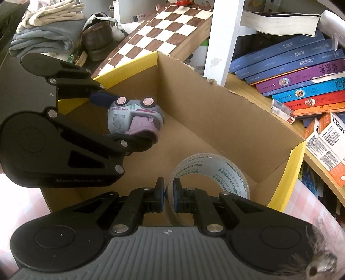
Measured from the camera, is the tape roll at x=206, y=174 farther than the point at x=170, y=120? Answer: no
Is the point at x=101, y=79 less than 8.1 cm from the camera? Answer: no
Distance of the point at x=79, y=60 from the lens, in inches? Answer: 12.5 in
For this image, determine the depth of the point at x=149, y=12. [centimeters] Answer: 45.4 cm
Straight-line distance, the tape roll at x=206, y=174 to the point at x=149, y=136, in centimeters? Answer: 7.3 cm
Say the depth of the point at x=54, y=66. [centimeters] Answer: 11.3 cm
